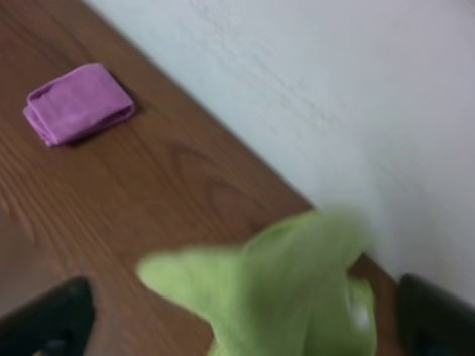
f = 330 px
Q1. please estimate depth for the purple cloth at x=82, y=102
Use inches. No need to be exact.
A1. approx. 21 in

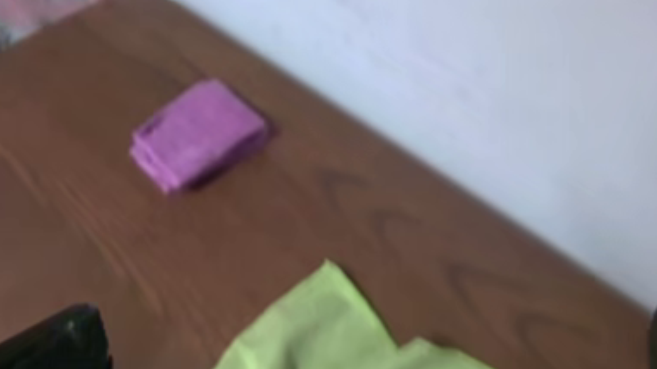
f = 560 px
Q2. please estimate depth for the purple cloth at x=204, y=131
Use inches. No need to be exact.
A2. approx. 28 in

